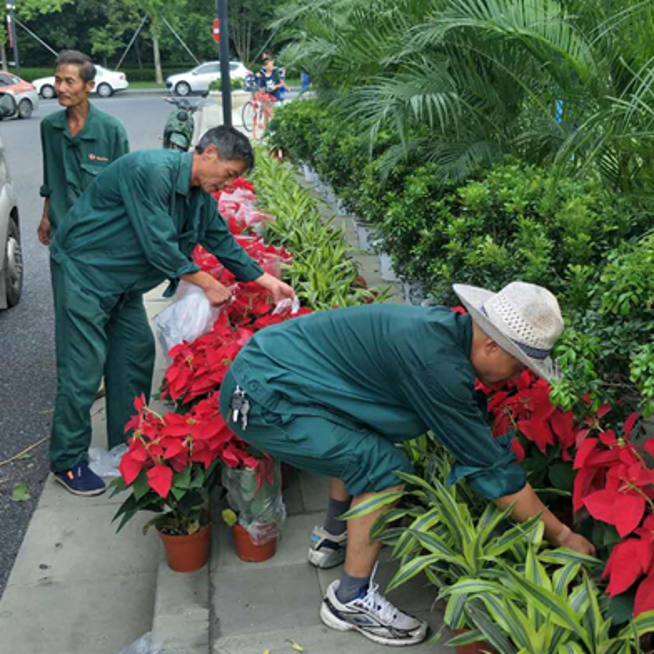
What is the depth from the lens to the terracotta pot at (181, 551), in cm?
339.1
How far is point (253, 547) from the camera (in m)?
3.430
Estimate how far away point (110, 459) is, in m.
4.520
